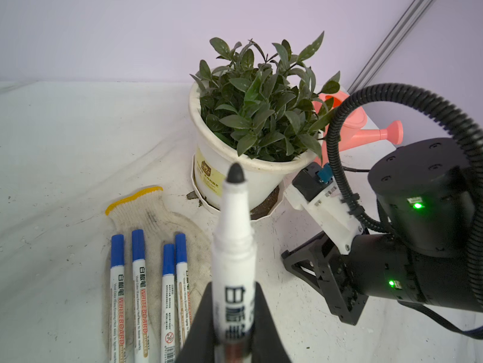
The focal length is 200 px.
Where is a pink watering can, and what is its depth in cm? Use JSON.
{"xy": [353, 136], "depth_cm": 38.7}
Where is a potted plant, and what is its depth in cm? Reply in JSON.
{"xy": [259, 124], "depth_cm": 17.6}
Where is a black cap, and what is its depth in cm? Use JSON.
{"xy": [235, 178], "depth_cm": 5.6}
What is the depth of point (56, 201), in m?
0.265
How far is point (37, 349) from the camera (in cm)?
19.4
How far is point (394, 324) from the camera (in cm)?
30.0
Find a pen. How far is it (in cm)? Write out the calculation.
Position in the image: (232, 246)
Opposite edges: (212, 263), (255, 263)
Size in the image = 255 - 212 = 43 px
True size ≈ 1.2 cm
Distance from the camera = focal length * true size / size in the image = 200 * 1.2 / 43 = 5.6 cm
